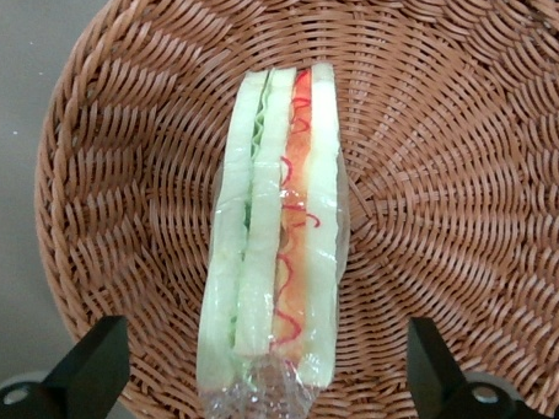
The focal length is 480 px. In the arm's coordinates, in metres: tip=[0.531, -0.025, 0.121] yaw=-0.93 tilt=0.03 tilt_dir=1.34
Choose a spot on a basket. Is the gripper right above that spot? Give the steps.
Basket: pixel (500, 180)
Where the gripper would land: (271, 322)
Error right in the image ≈ 0.117 m
Error up in the image ≈ 0.033 m
Image right, in the arm's axes = (cos(yaw), sin(yaw)) = (cos(-0.93), sin(-0.93)) = (0.598, -0.802)
Image up, in the arm's axes = (-sin(yaw), cos(yaw)) = (0.802, 0.598)
Move = error right · image right + error up · image up = 0.117 · (0.598, -0.802) + 0.033 · (0.802, 0.598) = (0.096, -0.074) m
Goal = tip + move = (0.531, -0.025) + (0.096, -0.074) = (0.627, -0.099) m
Length of the move = √(0.096² + (-0.074)²) = 0.121 m
Lined up (within 0.02 m)? 0.121 ≥ 0.02, so no
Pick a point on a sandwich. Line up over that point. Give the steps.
Sandwich: pixel (280, 227)
Where the gripper would land: (271, 322)
Error right in the image ≈ 0.002 m
Error up in the image ≈ 0.028 m
Image right, in the arm's axes = (cos(yaw), sin(yaw)) = (cos(-0.93), sin(-0.93)) = (0.598, -0.802)
Image up, in the arm's axes = (-sin(yaw), cos(yaw)) = (0.802, 0.598)
Move = error right · image right + error up · image up = 0.002 · (0.598, -0.802) + 0.028 · (0.802, 0.598) = (0.024, 0.015) m
Goal = tip + move = (0.531, -0.025) + (0.024, 0.015) = (0.555, -0.010) m
Length of the move = √(0.024² + 0.015²) = 0.028 m
Lined up before moving (within 0.02 m)? 0.028 ≥ 0.02, so no
